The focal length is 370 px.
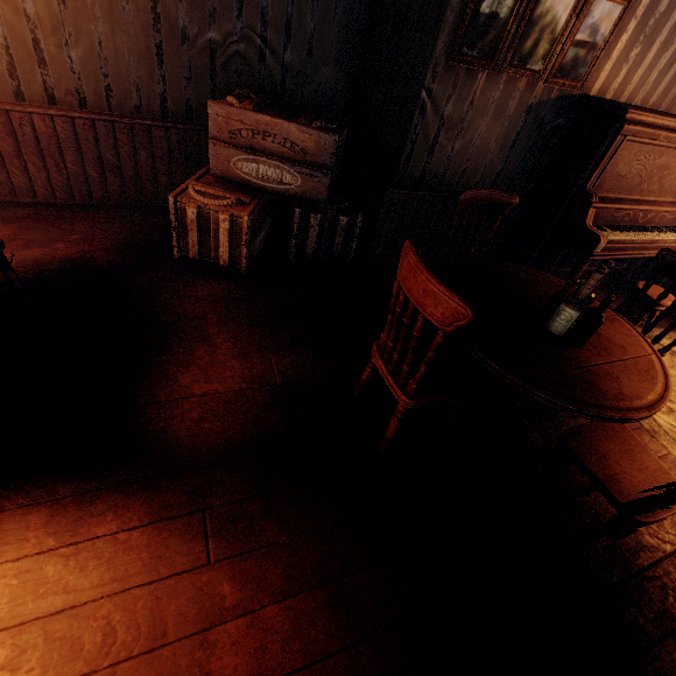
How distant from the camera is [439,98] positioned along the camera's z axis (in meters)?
3.03

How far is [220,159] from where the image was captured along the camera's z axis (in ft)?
10.5

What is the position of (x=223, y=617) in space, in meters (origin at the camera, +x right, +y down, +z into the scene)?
(-0.49, 1.20, 1.62)

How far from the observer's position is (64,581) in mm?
1601

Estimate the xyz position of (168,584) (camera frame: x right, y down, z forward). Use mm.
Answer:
(-751, 1085, 1666)

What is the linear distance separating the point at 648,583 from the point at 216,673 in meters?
2.29

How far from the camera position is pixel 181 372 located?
8.21ft

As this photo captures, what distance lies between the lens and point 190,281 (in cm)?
318

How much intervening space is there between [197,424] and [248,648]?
1.12 meters

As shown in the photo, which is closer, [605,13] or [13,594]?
[13,594]

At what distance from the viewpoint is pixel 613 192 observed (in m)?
3.72

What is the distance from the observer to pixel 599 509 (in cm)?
239

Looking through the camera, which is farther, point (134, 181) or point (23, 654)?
point (134, 181)

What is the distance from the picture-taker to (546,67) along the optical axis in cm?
313

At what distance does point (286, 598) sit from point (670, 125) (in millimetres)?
4777

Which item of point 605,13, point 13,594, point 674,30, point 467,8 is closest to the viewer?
point 13,594

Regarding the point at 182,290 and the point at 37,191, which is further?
the point at 37,191

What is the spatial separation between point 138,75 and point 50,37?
618mm

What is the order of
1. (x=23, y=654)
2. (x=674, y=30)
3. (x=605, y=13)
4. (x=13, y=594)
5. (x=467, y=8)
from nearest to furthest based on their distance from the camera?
(x=23, y=654)
(x=13, y=594)
(x=467, y=8)
(x=605, y=13)
(x=674, y=30)

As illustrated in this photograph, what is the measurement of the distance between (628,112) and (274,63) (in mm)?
3161

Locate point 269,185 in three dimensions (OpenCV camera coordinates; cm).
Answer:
(-61, -136, 330)

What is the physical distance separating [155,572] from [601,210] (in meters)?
4.50

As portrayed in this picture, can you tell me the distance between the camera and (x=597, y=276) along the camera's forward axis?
1.99 meters
